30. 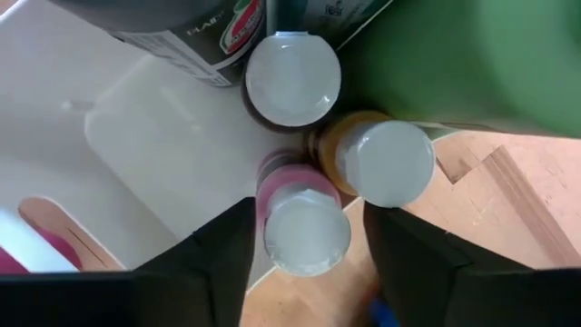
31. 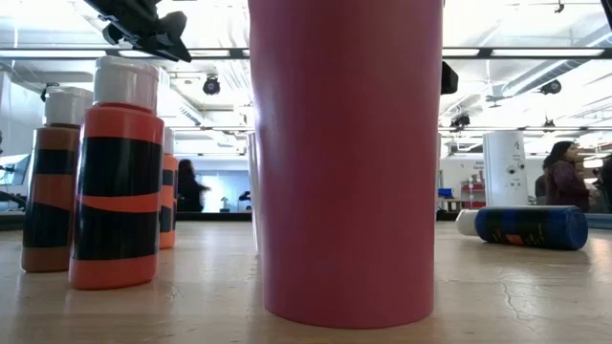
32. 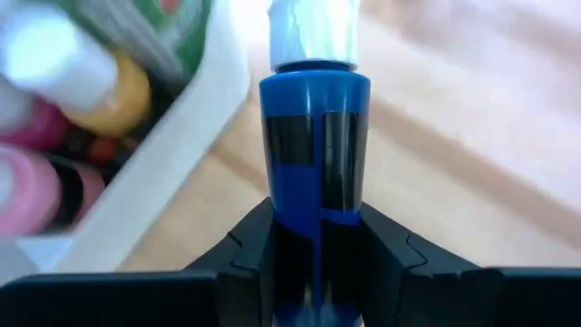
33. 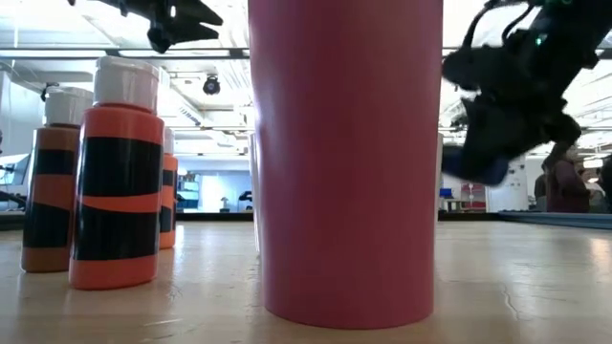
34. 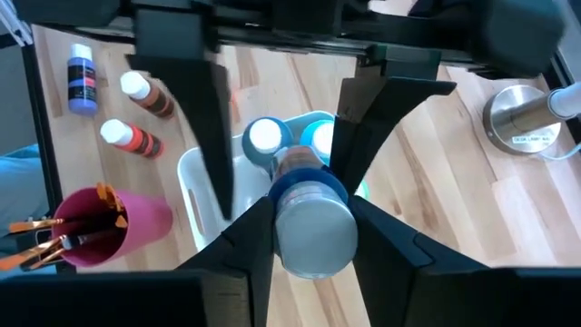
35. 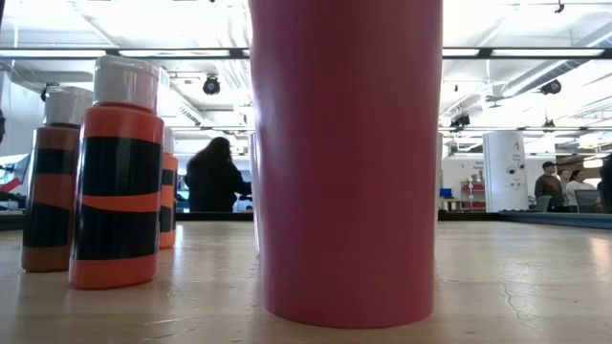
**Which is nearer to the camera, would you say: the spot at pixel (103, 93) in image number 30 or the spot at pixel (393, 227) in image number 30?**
When the spot at pixel (103, 93) in image number 30 and the spot at pixel (393, 227) in image number 30 are compared by distance to the camera, the closer is the spot at pixel (393, 227) in image number 30.

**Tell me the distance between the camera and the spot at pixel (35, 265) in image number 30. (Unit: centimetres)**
The z-distance from the camera to the spot at pixel (35, 265) in image number 30 is 10.8 centimetres.

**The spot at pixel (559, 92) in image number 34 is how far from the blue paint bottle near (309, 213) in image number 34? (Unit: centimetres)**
From the blue paint bottle near (309, 213) in image number 34 to the spot at pixel (559, 92) in image number 34 it is 41.0 centimetres.

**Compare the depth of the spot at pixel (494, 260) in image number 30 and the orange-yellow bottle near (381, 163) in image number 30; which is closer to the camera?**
When the spot at pixel (494, 260) in image number 30 and the orange-yellow bottle near (381, 163) in image number 30 are compared by distance to the camera, the closer is the spot at pixel (494, 260) in image number 30.

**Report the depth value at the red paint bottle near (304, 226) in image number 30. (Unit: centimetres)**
The z-distance from the camera to the red paint bottle near (304, 226) in image number 30 is 8.4 centimetres.

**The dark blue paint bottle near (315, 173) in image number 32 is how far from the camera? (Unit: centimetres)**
The camera sees the dark blue paint bottle near (315, 173) in image number 32 at a depth of 7.6 centimetres.

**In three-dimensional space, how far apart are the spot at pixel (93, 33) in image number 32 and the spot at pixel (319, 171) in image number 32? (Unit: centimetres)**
The 3D distance between the spot at pixel (93, 33) in image number 32 and the spot at pixel (319, 171) in image number 32 comes to 9.5 centimetres.

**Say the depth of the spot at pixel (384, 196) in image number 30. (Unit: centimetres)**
Relative to the camera, the spot at pixel (384, 196) in image number 30 sits at a depth of 8.9 centimetres.

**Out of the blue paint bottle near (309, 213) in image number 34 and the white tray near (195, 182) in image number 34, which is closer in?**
In the depth comparison of the blue paint bottle near (309, 213) in image number 34 and the white tray near (195, 182) in image number 34, the closer one is the blue paint bottle.

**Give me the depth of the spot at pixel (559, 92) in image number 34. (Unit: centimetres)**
Along the camera's viewing axis, the spot at pixel (559, 92) in image number 34 is 34.0 centimetres out.

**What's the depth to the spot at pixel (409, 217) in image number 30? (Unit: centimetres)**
Looking through the camera, the spot at pixel (409, 217) in image number 30 is about 8.6 centimetres away.

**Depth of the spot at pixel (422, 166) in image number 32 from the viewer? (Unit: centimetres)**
The camera's distance to the spot at pixel (422, 166) in image number 32 comes out to 16.8 centimetres.

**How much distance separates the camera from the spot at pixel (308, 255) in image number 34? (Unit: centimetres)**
The spot at pixel (308, 255) in image number 34 lies at roughly 9.1 centimetres from the camera.

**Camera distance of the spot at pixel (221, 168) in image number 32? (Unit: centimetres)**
The camera sees the spot at pixel (221, 168) in image number 32 at a depth of 18.4 centimetres.

